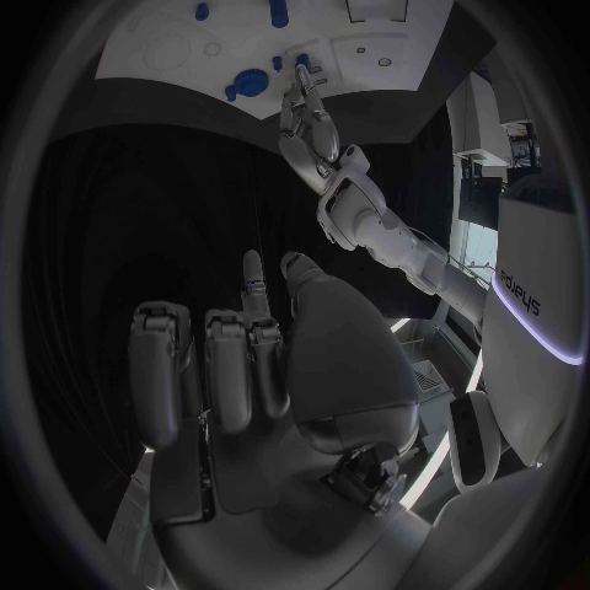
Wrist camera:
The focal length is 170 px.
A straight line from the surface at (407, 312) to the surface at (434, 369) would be 193.7 cm long.
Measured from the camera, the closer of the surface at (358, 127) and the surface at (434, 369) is the surface at (358, 127).
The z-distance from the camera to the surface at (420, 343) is 260.6 cm.
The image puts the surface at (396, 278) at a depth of 119.3 cm.
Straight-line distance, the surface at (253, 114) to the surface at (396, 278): 132.5 cm.
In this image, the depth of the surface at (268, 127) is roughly 40.1 cm.
